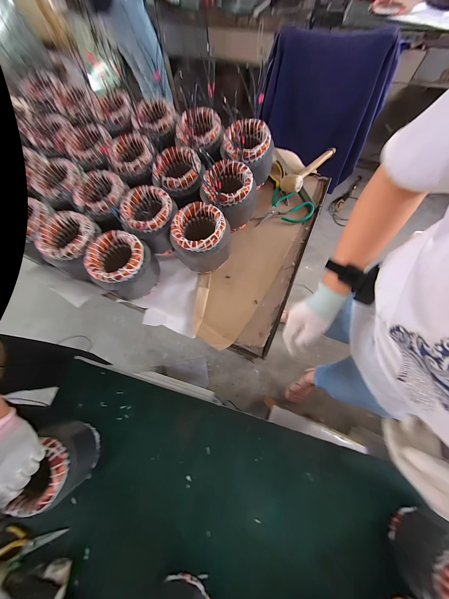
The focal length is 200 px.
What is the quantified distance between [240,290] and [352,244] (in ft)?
0.958

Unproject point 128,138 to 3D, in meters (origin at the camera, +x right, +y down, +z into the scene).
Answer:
(-0.290, -0.487, 0.606)

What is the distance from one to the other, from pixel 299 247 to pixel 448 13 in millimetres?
1889

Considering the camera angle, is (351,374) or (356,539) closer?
(356,539)

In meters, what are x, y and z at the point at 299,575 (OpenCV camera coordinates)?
(0.172, 0.627, 0.454)

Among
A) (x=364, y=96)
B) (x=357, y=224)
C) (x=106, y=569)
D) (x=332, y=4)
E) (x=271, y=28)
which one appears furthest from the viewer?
(x=271, y=28)

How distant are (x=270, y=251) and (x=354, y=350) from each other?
337mm

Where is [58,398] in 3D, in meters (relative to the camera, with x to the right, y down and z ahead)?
(-0.487, 0.290, 0.585)

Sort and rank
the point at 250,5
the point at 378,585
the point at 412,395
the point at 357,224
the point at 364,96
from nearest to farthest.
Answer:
the point at 412,395 → the point at 357,224 → the point at 378,585 → the point at 364,96 → the point at 250,5

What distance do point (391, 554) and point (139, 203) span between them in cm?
101.4

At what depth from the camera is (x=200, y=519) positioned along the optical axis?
476 mm

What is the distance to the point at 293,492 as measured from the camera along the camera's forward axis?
48.7cm

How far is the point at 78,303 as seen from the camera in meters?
0.501

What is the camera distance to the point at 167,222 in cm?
52.8

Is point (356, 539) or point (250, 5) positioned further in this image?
point (250, 5)

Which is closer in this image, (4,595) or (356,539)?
(4,595)

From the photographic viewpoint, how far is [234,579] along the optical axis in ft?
1.477

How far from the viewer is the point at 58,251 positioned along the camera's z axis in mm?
478

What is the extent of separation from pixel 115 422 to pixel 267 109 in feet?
5.519

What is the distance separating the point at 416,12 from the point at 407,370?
2.256m

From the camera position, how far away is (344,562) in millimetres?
449

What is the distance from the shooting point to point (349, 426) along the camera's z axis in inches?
44.44

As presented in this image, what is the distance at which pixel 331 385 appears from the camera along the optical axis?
2.428 ft
